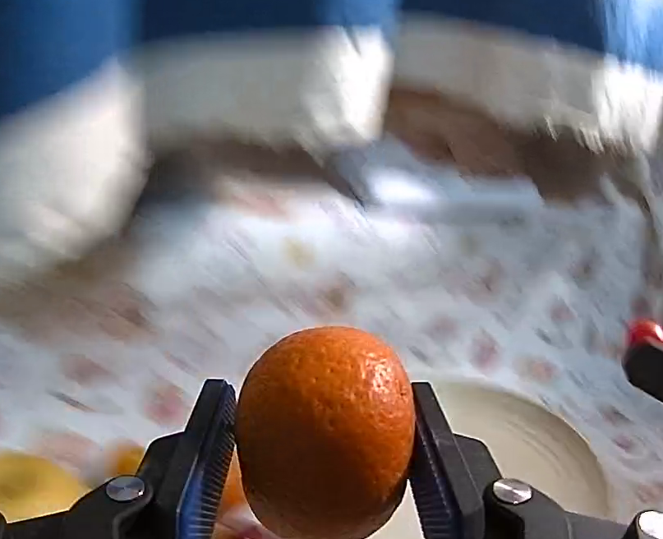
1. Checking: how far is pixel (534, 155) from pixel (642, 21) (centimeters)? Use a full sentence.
Pixel (534, 155) and pixel (642, 21) sit about 18.7 cm from each other.
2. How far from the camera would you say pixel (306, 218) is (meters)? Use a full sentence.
Along the camera's viewing axis, pixel (306, 218) is 0.307 m out.
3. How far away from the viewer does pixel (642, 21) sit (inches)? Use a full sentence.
In camera coordinates, pixel (642, 21) has a depth of 10.1 in.
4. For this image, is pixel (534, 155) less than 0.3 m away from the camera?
Nope
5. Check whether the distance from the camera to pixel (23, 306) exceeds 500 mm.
Nope
